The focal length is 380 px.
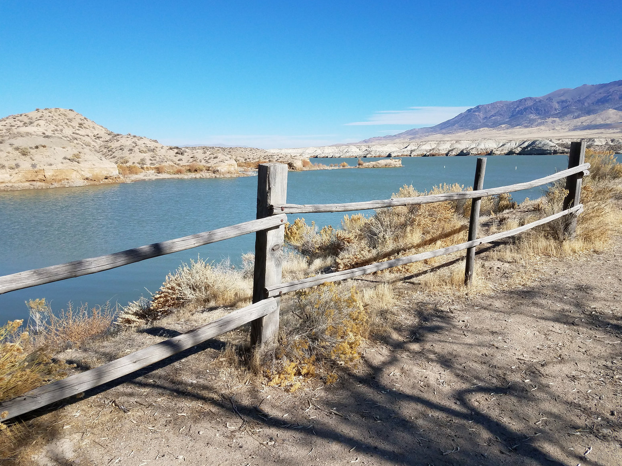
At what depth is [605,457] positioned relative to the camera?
7.52ft

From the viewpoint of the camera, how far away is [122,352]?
3.84m

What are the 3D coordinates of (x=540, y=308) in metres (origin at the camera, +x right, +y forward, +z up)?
(2.77, 4.52, -0.91)

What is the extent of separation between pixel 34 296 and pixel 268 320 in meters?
7.97

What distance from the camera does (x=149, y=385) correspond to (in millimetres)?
3103

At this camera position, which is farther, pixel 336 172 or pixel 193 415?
pixel 336 172

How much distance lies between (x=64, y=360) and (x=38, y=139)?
31.4 m

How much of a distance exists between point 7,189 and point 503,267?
27918 millimetres

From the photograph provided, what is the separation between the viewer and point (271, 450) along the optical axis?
7.99 ft

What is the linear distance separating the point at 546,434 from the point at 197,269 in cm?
552

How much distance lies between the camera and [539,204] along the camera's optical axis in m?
10.4

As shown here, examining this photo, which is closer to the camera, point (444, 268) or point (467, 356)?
point (467, 356)

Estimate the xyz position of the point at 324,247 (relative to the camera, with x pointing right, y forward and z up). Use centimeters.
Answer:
(34, 926, -37)

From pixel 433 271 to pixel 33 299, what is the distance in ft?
26.9

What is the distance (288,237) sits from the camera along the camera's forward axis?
9.63 metres

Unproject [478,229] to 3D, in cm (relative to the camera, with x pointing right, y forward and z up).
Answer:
(418, 934, 8)

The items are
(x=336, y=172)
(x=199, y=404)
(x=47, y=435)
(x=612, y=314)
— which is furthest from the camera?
(x=336, y=172)

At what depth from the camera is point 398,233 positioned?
27.0 ft

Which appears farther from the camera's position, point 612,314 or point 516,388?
point 612,314

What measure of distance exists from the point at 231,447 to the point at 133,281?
7.83m

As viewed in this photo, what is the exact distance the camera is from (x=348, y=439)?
253cm

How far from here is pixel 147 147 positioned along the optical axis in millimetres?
44764

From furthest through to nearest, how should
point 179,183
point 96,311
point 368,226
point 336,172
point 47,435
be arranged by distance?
point 336,172 → point 179,183 → point 368,226 → point 96,311 → point 47,435
